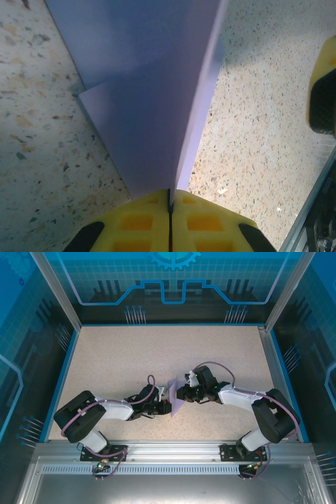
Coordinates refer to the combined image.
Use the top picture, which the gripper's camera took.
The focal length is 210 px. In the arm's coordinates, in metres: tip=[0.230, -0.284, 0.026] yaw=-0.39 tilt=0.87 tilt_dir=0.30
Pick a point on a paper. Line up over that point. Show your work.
Paper: at (152, 105)
Spot straight below the gripper: (153, 194)
Error right in the picture ~ 0.000 m
Error up in the picture ~ 0.045 m
Picture right, in the arm's axes = (cos(yaw), sin(yaw)) = (cos(-0.39), sin(-0.39)) = (0.925, -0.380)
Picture up, in the arm's axes = (-sin(yaw), cos(yaw)) = (0.380, 0.925)
Move = error right * picture right + error up * picture up = 0.000 * (0.925, -0.380) + 0.045 * (0.380, 0.925) = (0.017, 0.042) m
Goal = tip + move = (0.230, -0.284) + (0.017, 0.042) = (0.247, -0.242) m
Length of the move = sqrt(0.017**2 + 0.042**2) = 0.045 m
Lined up to begin with (within 0.02 m)? 0.045 >= 0.02, so no
